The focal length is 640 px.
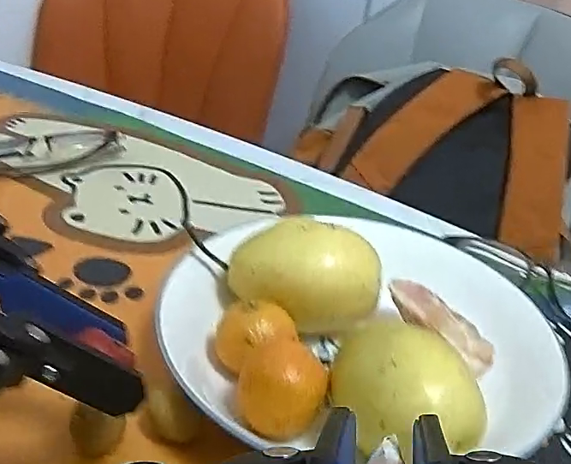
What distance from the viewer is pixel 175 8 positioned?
3.736 feet

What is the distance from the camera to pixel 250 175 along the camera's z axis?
21.02 inches

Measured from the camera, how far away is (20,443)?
0.261 metres

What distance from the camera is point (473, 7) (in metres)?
0.863

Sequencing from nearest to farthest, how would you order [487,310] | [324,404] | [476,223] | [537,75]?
1. [324,404]
2. [487,310]
3. [476,223]
4. [537,75]

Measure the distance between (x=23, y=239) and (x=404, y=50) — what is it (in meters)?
0.638

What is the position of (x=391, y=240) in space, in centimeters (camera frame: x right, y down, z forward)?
(6.5, 0.5, 39.1)

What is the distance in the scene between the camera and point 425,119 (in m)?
0.757

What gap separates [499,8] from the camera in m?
0.855

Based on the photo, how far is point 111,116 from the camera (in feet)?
2.007

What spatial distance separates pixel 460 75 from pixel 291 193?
39.5 centimetres

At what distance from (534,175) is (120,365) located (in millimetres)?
588

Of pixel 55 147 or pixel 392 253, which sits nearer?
pixel 392 253

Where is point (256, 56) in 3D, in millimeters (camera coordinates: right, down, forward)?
(-56, -303, 1078)

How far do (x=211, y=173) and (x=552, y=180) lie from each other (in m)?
0.390

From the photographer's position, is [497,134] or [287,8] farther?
[287,8]

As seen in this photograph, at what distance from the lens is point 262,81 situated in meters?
1.084

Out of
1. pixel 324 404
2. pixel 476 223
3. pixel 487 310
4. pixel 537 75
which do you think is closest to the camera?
pixel 324 404

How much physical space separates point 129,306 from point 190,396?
0.401 feet

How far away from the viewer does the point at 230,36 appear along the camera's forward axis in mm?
1099

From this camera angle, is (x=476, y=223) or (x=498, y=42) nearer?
(x=476, y=223)

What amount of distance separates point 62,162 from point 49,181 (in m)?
0.029

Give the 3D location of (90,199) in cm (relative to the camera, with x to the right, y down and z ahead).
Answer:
(-14.7, -2.5, 46.3)
